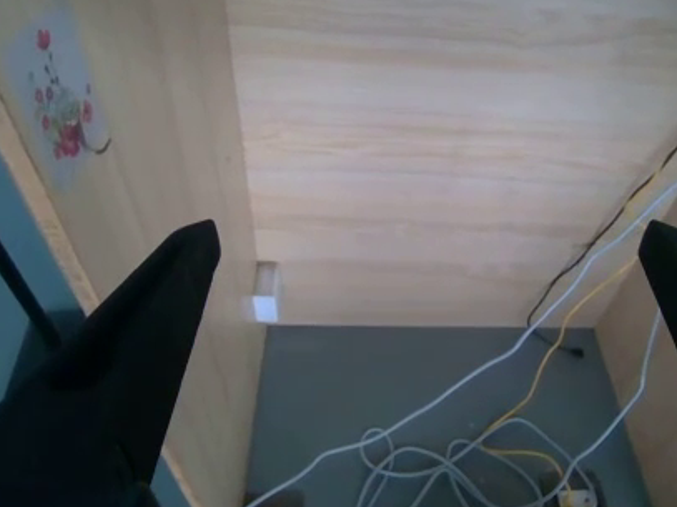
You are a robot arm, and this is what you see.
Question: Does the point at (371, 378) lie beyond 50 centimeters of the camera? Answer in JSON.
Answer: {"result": true}

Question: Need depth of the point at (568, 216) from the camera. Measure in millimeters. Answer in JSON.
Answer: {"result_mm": 937}

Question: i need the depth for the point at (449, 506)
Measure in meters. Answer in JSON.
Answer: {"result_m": 0.95}

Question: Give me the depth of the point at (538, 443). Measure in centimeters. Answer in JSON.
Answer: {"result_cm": 101}

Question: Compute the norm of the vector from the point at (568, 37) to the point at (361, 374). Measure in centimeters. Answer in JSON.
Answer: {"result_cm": 67}

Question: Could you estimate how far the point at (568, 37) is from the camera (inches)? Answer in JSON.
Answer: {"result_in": 28}

